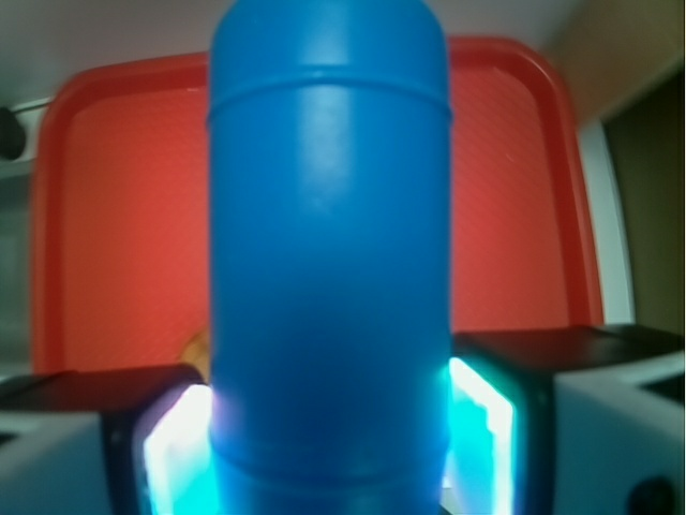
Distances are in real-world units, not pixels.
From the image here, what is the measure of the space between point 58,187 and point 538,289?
38.3 centimetres

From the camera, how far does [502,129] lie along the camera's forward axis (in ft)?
0.89

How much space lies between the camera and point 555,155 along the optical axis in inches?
10.34

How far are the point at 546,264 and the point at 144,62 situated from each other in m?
0.35

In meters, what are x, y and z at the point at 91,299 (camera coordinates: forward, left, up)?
(0.266, 0.182, -0.029)

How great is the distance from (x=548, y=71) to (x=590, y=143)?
67mm

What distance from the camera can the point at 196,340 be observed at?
9.73 inches

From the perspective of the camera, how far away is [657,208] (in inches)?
9.29

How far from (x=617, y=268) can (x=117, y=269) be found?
0.39 m

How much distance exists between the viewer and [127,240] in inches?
10.67

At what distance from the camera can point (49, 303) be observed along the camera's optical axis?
0.838 ft

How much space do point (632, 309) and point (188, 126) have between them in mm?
382

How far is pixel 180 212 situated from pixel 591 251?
0.31 metres

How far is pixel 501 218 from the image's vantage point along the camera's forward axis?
0.26m

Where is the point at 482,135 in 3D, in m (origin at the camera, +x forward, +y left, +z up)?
(0.271, -0.123, 0.099)

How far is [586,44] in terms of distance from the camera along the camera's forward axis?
0.791 feet

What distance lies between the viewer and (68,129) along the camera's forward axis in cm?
27.9

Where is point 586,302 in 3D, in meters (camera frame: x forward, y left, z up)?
(0.241, -0.186, -0.028)
